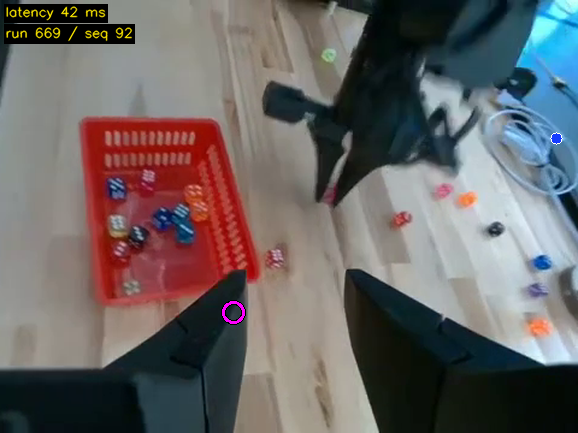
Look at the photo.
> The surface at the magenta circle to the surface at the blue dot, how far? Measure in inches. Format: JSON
{"result_in": 28.2}
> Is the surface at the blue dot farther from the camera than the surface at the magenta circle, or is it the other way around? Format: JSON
{"result": "surface at the blue dot"}
